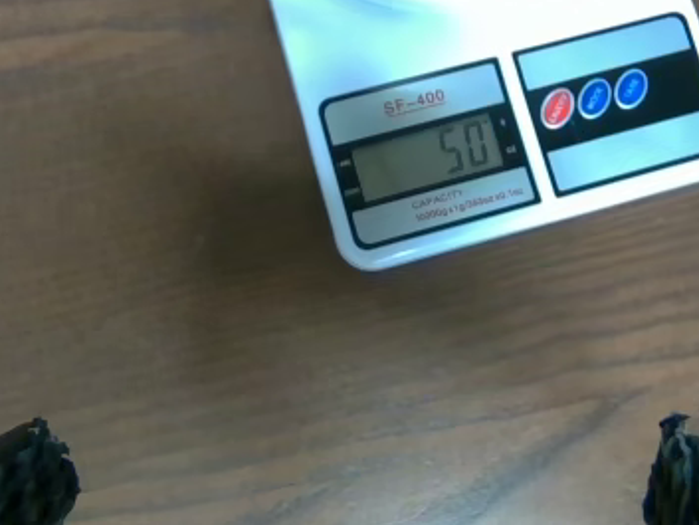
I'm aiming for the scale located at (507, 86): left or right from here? Looks like right.
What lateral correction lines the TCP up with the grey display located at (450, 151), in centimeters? From here, 3.1cm right.
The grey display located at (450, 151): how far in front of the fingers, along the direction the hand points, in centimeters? Approx. 14.8cm.
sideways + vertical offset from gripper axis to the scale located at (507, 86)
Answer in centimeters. Go 5.2cm right and 2.2cm up.
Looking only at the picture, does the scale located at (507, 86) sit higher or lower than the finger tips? In the picture, the scale located at (507, 86) appears higher than the finger tips.
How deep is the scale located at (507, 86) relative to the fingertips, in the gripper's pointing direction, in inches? 6.4in.
